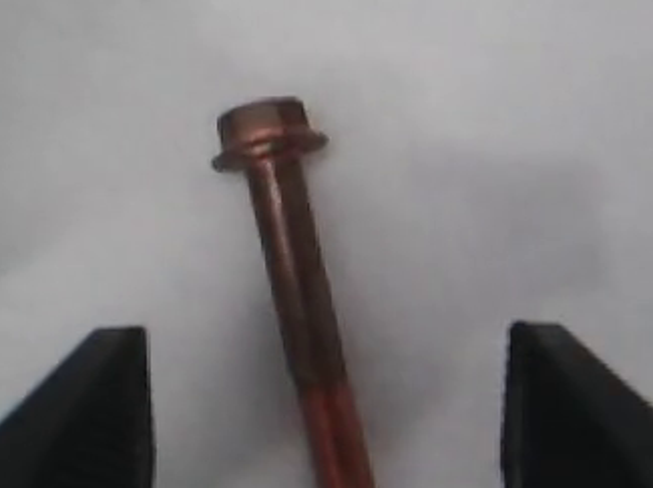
| measured depth of the spot at pixel (x=193, y=1) | 0.179 m. |
| depth reading for the spot at pixel (x=53, y=241) | 0.170 m. |
| measured depth of the copper-brown bolt at (x=296, y=314) | 0.164 m. |
| the spot at pixel (x=31, y=223) distance to camera | 0.170 m. |
| the copper-brown bolt at (x=296, y=314) / the spot at pixel (x=53, y=241) distance | 0.044 m. |
| the spot at pixel (x=127, y=69) distance from viewpoint | 0.176 m. |
| depth of the spot at pixel (x=567, y=187) | 0.192 m. |
